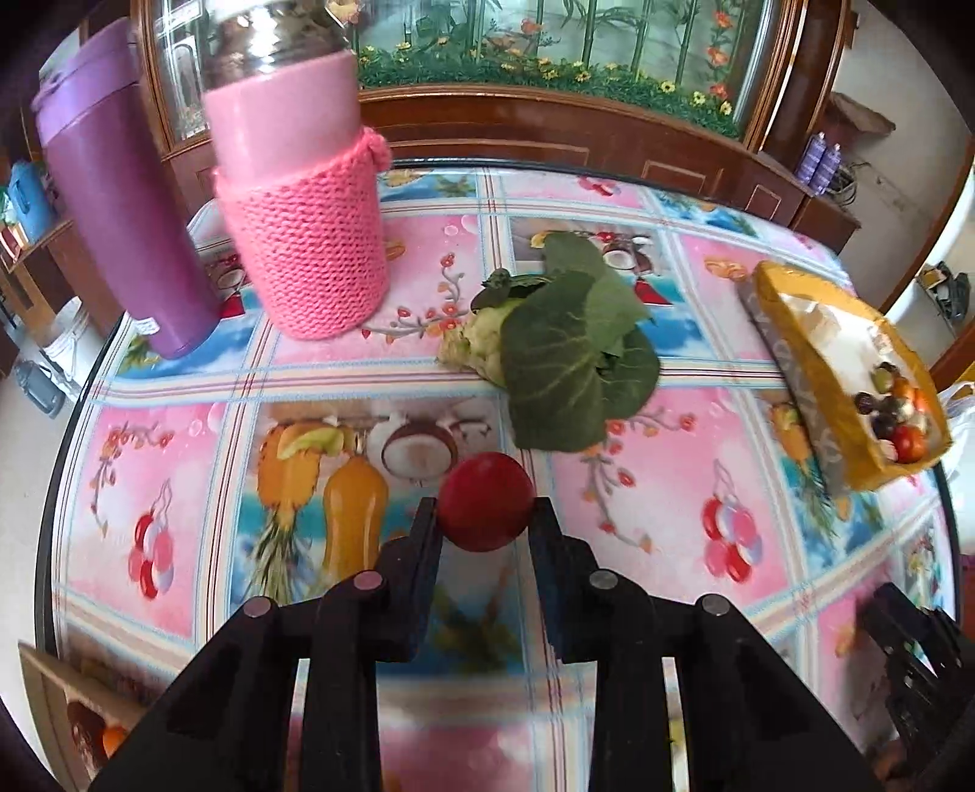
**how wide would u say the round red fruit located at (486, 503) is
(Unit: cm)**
3.2 centimeters

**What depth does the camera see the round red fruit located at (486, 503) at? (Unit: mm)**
104 millimeters

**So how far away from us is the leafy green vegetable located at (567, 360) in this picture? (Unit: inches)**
5.8 inches

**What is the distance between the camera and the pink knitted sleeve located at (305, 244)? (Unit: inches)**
5.5 inches

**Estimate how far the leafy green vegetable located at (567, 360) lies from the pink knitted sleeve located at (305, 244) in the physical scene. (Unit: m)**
0.124 meters

